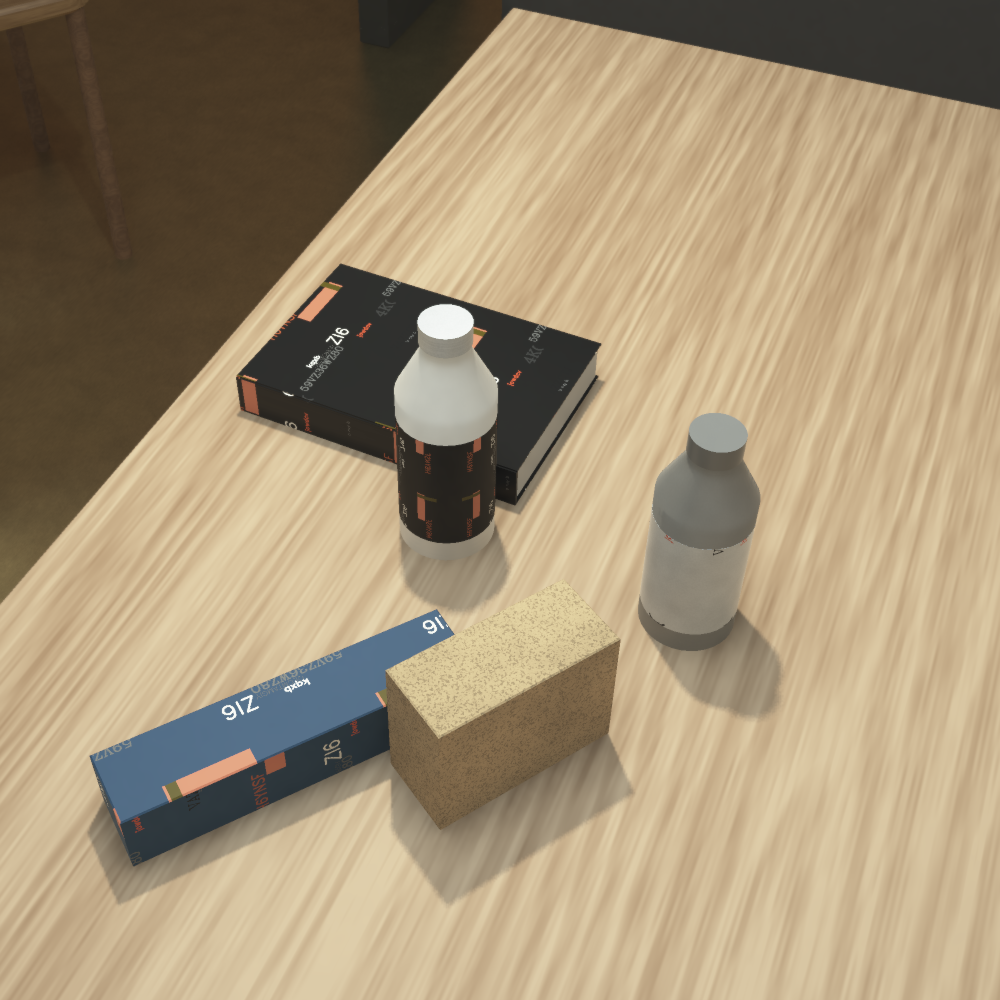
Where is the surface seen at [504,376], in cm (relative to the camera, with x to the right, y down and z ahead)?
(0.3, -8.1, 92.5)

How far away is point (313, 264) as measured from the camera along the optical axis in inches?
41.53

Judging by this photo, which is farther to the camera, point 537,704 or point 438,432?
point 438,432

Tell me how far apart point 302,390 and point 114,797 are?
1.042 ft

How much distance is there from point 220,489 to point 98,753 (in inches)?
9.06

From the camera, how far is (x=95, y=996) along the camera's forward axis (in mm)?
656

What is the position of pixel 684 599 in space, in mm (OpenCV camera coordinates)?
(101, 54, 776)

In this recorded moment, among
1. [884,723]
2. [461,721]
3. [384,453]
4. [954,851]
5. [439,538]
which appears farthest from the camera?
[384,453]

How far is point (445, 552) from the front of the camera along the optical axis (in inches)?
33.28

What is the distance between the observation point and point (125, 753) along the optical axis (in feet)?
2.301

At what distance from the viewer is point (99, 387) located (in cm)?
210.9

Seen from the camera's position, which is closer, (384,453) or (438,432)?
(438,432)

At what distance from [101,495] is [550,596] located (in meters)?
0.320

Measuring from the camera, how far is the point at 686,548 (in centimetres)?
74.8

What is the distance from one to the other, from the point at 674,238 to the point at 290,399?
350 mm

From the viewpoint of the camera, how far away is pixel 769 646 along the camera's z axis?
0.809 metres

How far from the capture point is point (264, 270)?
2.320 meters

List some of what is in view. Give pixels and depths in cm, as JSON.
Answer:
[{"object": "book", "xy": [371, 344], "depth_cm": 94.5}]
